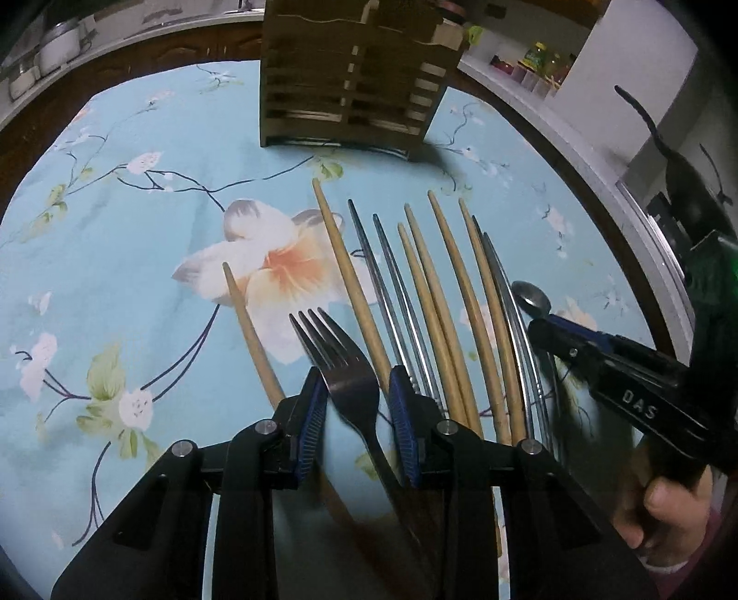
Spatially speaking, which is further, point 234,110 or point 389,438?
point 234,110

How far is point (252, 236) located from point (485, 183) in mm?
230

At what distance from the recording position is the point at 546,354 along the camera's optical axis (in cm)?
16.5

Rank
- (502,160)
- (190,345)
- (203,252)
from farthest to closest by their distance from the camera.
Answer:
(502,160), (203,252), (190,345)

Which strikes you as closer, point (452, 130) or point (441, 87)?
point (441, 87)

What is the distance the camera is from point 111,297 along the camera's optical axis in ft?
0.38

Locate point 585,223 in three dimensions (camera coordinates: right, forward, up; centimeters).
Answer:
(32.7, 29.4, 11.4)

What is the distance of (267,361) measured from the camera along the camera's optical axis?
126 mm

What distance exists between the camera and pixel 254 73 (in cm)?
29.7

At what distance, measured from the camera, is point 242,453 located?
65 mm

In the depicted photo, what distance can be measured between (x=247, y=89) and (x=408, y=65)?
222 millimetres

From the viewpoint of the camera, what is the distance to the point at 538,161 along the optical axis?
351 mm

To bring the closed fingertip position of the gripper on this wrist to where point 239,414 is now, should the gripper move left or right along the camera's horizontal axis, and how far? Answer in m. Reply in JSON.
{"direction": "left", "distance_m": 0.051}

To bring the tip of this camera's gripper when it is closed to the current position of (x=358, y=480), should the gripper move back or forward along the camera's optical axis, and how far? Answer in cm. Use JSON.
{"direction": "back", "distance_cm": 2.2}

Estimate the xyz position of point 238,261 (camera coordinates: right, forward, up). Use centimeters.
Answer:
(-6.4, 14.7, 2.3)

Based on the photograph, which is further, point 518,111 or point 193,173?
point 518,111

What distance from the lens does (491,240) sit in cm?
20.6

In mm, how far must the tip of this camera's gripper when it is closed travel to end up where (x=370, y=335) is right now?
23

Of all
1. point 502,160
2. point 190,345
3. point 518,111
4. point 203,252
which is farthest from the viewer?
point 518,111

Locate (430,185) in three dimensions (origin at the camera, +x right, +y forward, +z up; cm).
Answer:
(6.4, 22.2, 10.0)

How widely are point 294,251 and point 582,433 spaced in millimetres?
237

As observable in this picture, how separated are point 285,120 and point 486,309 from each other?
0.21m

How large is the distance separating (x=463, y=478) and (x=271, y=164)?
0.22 meters

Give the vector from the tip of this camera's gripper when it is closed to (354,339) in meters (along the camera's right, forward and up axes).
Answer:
(0.000, 0.011, 0.017)

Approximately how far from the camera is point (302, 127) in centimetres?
19.8

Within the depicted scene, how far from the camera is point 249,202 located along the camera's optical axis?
169mm

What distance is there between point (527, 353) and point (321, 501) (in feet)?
0.49
